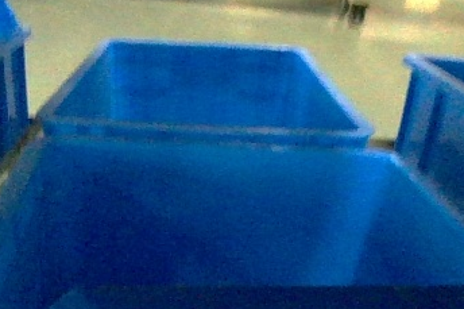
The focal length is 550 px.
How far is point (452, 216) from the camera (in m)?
0.38
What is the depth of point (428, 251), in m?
0.40
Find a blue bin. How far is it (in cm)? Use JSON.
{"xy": [138, 89], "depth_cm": 89.7}
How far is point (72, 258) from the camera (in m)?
0.51
